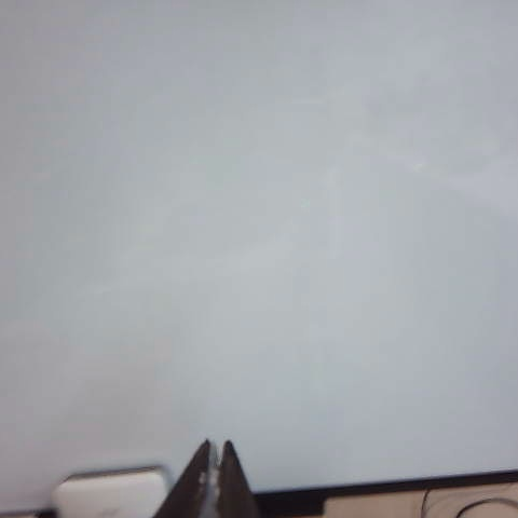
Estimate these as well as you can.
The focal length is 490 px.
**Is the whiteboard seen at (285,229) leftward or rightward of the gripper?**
Right.

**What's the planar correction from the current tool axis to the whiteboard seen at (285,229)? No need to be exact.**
Right: 1 inch / down: 6 inches.

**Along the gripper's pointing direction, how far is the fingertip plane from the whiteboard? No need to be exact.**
14 inches.

